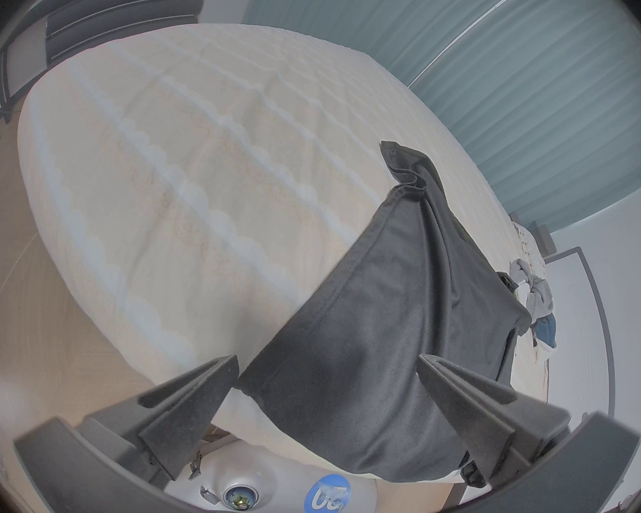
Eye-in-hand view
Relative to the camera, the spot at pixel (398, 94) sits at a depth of 57.2 cm.
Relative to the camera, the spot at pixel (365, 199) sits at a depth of 20.6 cm.
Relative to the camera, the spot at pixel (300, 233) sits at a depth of 15.2 cm.
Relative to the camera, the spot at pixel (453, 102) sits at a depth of 96.0 cm.
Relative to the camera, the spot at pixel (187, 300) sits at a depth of 9.9 cm.
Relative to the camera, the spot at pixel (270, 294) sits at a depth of 12.4 cm.
